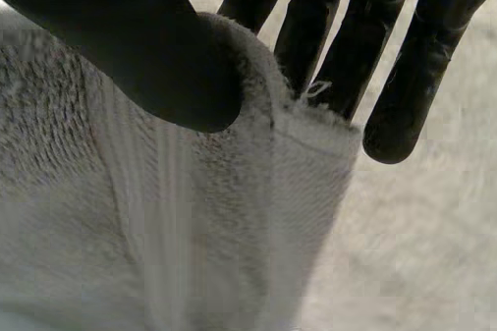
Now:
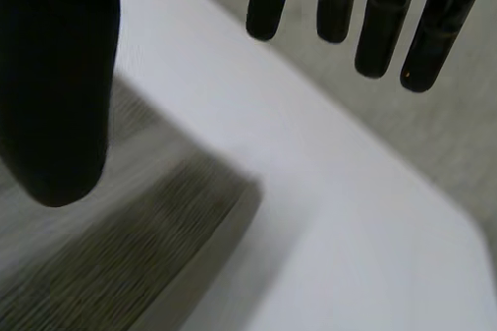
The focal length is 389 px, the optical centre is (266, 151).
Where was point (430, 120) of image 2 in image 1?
out of view
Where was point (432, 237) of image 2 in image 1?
out of view
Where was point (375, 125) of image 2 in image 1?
out of view
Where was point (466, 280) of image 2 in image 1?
out of view
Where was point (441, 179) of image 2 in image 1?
out of view
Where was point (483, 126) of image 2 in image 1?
out of view
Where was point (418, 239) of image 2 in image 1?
out of view
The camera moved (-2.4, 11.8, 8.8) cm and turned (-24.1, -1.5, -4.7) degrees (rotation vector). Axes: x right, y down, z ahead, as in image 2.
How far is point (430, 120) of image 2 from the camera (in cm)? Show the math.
Same point in image 1: out of view, so can't triangulate
Depth by eye ≈ 58.7 cm
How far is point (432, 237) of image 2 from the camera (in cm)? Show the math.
Same point in image 1: out of view, so can't triangulate
Depth by eye ≈ 47.9 cm
